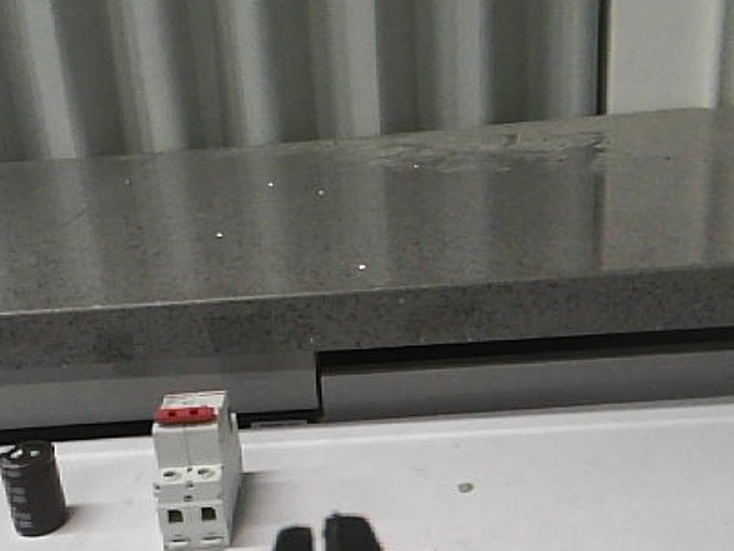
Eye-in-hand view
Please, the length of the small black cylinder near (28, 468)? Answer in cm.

Approx. 5.3 cm.

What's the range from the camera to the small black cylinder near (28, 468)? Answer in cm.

Approx. 49.3 cm.

